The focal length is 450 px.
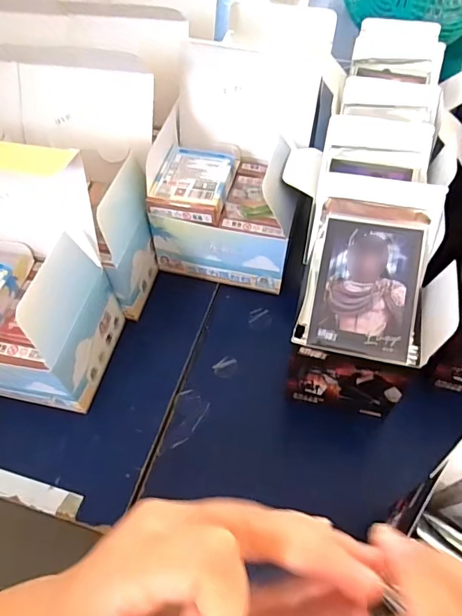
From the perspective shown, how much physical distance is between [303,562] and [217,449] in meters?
0.251

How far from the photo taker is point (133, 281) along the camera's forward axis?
431 millimetres

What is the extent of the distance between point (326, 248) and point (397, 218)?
0.058m

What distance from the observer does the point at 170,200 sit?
413mm

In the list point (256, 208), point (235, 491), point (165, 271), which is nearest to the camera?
point (235, 491)

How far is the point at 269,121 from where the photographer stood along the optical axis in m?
0.444

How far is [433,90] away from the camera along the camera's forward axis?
0.430 meters

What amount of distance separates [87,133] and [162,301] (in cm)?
18.2

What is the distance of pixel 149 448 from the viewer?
0.386 metres

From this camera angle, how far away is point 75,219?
1.191 ft

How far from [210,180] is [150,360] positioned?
186 mm

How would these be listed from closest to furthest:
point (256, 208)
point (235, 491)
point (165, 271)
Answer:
point (235, 491)
point (256, 208)
point (165, 271)

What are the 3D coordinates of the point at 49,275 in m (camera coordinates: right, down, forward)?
(-0.139, -0.025, 0.343)

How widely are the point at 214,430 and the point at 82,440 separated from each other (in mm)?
115

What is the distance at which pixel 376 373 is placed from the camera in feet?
1.088

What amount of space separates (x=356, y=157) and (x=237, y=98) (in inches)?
5.23

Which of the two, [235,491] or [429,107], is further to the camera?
[429,107]

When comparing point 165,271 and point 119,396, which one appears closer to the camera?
point 119,396

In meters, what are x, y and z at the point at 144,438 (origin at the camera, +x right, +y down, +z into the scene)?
(-0.076, 0.114, 0.390)

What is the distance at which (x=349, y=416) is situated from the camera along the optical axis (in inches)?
15.66

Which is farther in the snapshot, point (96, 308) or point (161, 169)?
point (161, 169)

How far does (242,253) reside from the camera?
437 mm

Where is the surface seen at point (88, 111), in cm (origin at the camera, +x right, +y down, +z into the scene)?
(-13.6, -18.8, 42.7)
